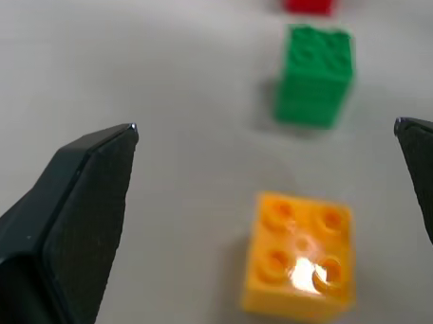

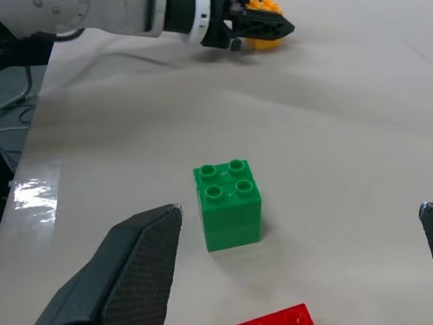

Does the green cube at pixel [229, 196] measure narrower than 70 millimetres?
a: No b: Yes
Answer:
b
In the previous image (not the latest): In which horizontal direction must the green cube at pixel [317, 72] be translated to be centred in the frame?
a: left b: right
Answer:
a
